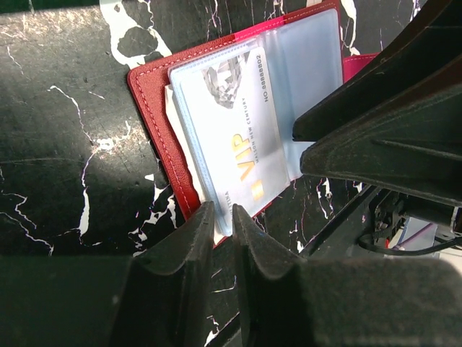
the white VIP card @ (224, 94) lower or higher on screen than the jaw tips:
Higher.
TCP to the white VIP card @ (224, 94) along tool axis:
1.5 in.
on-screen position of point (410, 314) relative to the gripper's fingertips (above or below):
Below.
